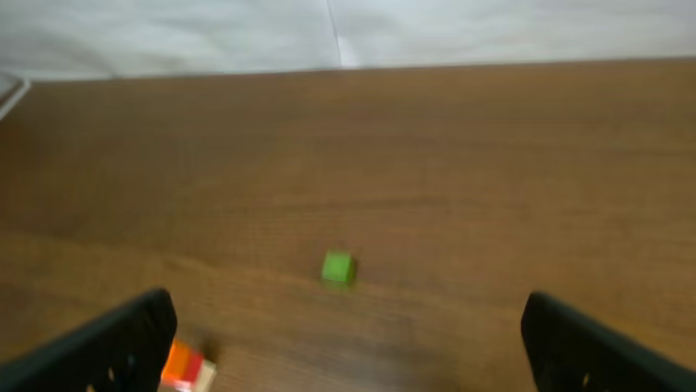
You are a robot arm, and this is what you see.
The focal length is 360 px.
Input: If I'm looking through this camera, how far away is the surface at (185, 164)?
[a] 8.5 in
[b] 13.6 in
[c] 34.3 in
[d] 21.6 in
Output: [d]
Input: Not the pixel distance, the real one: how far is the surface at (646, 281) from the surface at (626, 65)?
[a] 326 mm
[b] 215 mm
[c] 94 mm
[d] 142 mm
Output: [a]
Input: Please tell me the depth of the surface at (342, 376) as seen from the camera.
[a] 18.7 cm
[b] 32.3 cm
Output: [b]
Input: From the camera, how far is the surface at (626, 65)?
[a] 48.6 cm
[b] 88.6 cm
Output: [a]
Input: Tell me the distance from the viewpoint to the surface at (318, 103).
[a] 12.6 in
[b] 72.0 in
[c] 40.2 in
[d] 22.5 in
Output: [d]
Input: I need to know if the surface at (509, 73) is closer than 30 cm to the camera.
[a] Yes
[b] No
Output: [b]
